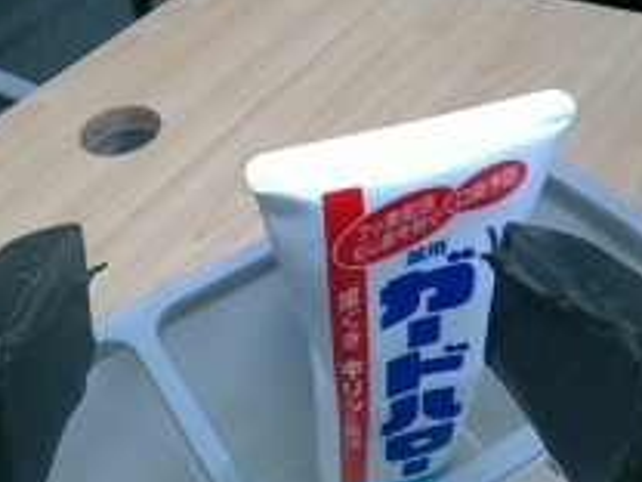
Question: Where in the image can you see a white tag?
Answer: I can't spot any white tag.

